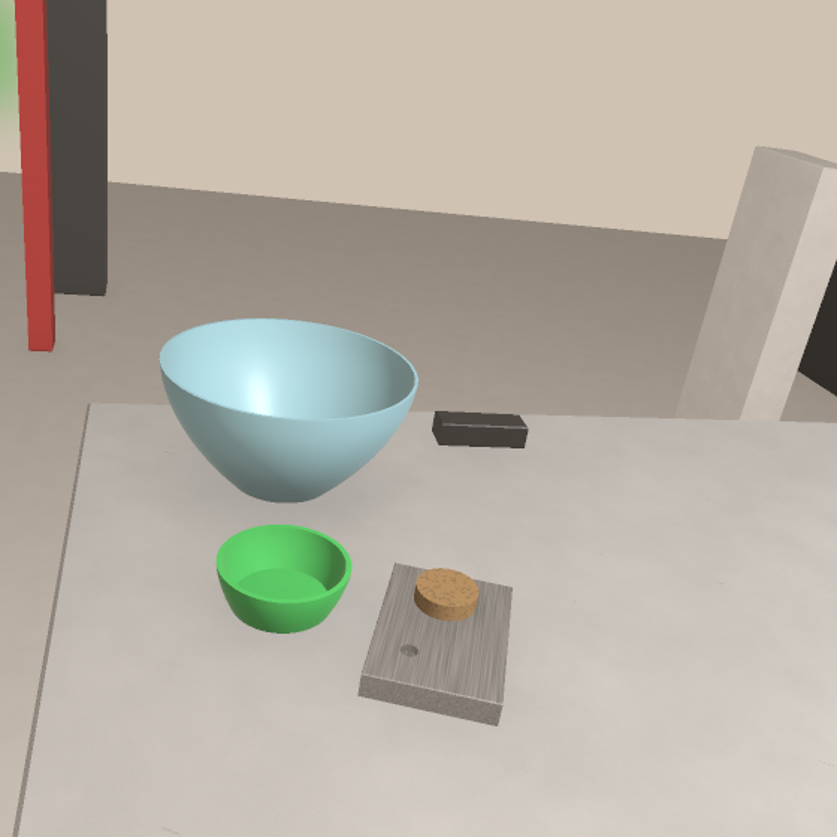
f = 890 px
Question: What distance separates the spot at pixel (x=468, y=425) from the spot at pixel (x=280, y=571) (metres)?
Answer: about 0.189 m

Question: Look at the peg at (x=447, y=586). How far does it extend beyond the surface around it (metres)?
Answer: about 0.008 m

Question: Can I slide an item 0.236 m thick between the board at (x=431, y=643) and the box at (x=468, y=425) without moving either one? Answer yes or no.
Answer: no

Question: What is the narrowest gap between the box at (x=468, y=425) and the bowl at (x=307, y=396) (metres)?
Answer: about 0.059 m

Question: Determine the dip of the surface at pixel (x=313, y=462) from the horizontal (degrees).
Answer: about 64 deg

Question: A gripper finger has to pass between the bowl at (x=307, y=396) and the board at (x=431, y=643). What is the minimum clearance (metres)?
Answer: about 0.058 m

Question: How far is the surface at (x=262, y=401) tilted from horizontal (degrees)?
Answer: about 54 deg

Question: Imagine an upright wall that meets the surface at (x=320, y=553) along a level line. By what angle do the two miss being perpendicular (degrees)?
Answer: about 74 deg

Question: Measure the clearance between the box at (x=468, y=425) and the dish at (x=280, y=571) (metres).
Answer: about 0.162 m

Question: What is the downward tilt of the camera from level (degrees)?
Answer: about 25 deg

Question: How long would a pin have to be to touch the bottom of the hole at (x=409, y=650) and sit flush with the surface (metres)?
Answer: about 0.003 m

